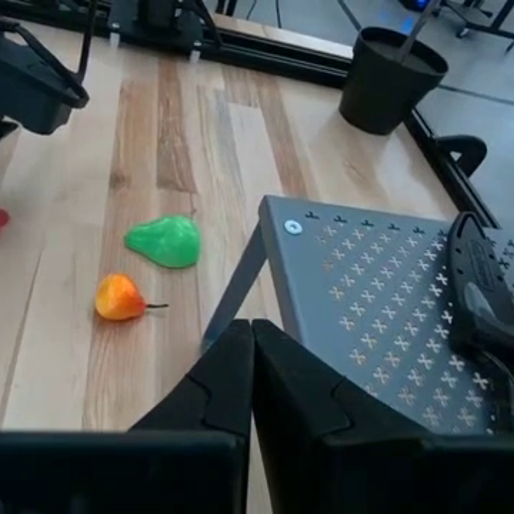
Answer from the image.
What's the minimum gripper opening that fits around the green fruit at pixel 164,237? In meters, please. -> 0.039 m
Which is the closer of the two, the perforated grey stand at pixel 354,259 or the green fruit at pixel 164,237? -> The perforated grey stand
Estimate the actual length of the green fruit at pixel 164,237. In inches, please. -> 2.3 in
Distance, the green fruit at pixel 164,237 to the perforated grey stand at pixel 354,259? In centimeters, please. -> 18.1 cm
